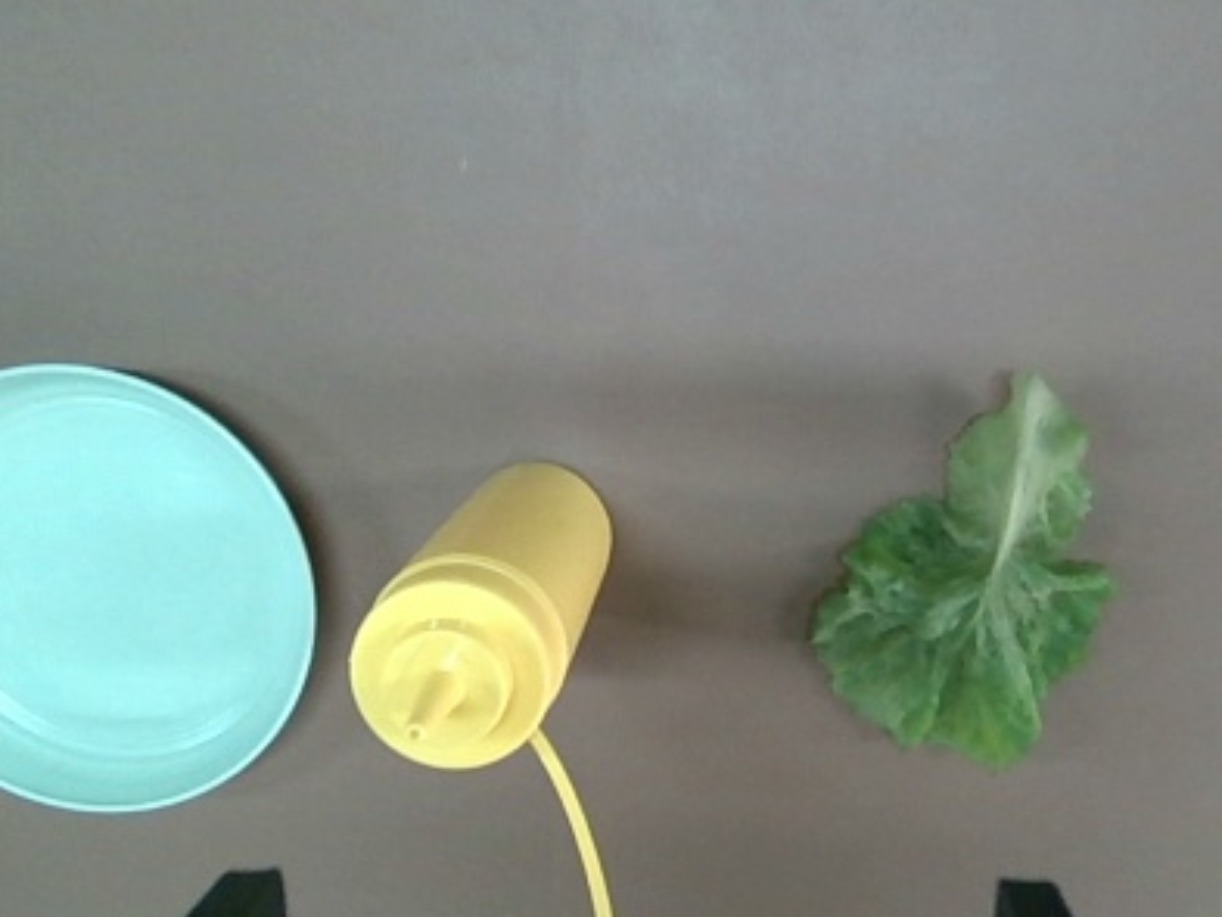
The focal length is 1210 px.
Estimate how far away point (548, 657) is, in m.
0.366
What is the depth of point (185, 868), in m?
0.564
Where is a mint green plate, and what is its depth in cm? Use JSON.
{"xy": [82, 585], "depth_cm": 52.7}
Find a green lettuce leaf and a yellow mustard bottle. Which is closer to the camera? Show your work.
Green lettuce leaf: at (974, 598), depth ≈ 50.8 cm
Yellow mustard bottle: at (483, 620), depth ≈ 36.0 cm
Depths: 36.0 < 50.8
Answer: yellow mustard bottle
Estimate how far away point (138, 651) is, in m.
0.534
